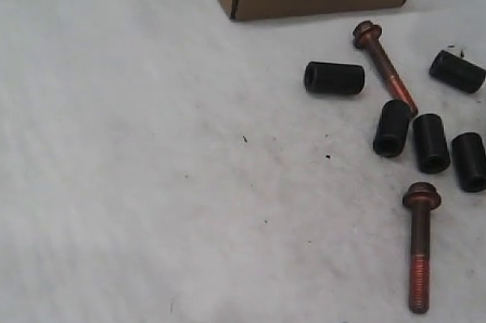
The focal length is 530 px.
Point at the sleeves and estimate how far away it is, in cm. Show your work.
Location: (430, 142)
Opposite edges: (425, 113), (435, 172)
Apparent size = √((435 − 425)² + (172 − 113)²) = 60 px
Real size ≈ 3.7 cm
Distance = focal length × real size / apparent size = 530 × 3.7 / 60 = 32.7 cm
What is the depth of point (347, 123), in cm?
32.1
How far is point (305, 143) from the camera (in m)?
0.30
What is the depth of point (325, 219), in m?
0.28
